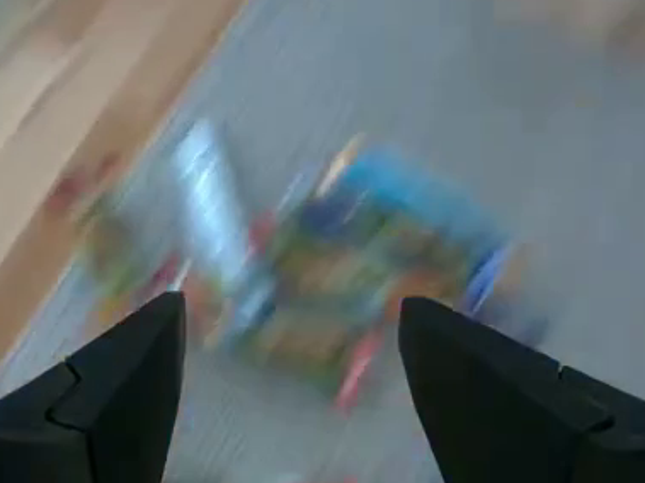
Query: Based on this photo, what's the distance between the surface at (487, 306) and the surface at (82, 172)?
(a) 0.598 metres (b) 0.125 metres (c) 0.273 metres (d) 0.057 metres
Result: c
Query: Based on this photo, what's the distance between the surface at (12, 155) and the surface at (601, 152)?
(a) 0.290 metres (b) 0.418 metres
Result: b
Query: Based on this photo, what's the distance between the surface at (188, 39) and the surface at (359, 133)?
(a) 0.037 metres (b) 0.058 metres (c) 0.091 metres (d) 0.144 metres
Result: d
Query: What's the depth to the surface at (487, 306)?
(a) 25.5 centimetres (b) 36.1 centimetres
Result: b
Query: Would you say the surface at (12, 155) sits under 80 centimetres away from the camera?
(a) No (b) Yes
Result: b
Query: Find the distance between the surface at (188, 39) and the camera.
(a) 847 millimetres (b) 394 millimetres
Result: b
